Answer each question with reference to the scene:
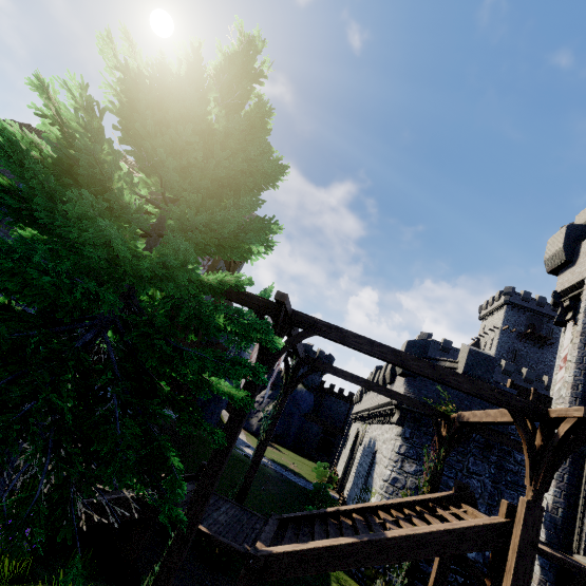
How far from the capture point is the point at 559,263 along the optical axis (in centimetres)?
1426

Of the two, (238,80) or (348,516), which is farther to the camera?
(348,516)

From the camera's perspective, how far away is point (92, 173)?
4.26 metres

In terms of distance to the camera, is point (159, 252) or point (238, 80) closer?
point (159, 252)

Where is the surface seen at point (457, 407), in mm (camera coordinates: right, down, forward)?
(7656, 5325, 15143)

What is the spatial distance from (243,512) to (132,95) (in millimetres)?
10712

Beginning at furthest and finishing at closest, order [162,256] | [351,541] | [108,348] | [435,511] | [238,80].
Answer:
[435,511] → [351,541] → [238,80] → [108,348] → [162,256]

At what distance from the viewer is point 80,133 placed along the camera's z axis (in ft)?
12.6

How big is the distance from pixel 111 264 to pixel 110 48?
3.07m

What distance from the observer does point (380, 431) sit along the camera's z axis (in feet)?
73.4

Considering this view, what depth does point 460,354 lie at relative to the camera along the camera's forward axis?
16.3m

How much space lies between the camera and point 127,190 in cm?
450

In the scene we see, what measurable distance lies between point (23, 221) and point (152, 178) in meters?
1.68

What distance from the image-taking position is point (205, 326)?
5212mm

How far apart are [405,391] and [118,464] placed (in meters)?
16.6

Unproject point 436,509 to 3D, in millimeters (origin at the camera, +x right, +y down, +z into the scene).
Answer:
(4080, 6159, 9174)

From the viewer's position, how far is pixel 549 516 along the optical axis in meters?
9.54

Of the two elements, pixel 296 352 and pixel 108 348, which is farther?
pixel 296 352

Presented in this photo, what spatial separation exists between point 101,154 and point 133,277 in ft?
4.59

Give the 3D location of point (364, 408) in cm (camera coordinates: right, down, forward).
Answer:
(715, 1148, 3275)

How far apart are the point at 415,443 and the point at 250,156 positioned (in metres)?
16.2

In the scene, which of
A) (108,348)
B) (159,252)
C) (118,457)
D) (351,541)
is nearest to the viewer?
(118,457)

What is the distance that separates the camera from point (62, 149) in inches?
160
